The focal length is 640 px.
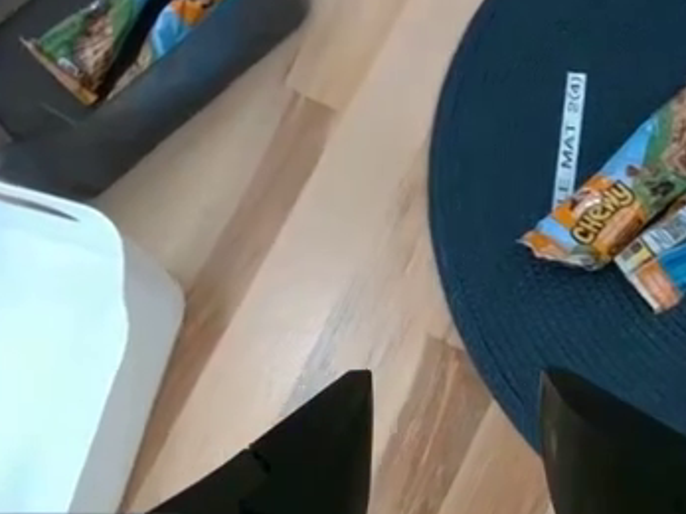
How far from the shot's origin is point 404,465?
29.5cm

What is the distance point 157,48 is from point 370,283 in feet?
0.516

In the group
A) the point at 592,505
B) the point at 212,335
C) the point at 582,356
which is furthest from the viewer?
the point at 212,335

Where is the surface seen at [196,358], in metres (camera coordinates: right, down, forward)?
(-0.072, 0.051, 0.323)

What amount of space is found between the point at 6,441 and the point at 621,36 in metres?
0.370

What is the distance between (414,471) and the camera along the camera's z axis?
293mm

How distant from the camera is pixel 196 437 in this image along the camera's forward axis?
31.4 centimetres

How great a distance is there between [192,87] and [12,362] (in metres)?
0.164

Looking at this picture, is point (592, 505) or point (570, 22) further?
point (570, 22)

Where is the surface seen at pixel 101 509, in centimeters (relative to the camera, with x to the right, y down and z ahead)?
(-10.8, 11.3, 29.1)

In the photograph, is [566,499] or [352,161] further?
[352,161]

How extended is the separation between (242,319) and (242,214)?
0.055 metres

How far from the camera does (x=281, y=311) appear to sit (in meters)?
0.322

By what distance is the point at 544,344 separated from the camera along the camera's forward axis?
0.295 meters

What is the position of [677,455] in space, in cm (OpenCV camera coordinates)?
(3.8, 2.3, 6.8)

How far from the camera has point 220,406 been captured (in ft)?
1.036

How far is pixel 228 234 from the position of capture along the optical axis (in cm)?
33.6

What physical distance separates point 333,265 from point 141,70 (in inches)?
5.37

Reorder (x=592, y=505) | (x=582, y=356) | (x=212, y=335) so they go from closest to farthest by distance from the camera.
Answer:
(x=592, y=505), (x=582, y=356), (x=212, y=335)

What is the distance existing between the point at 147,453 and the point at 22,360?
79 mm

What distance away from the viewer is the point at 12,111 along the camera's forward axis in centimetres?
37.0

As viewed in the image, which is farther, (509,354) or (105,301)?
(105,301)

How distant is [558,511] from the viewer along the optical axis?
3.59 inches
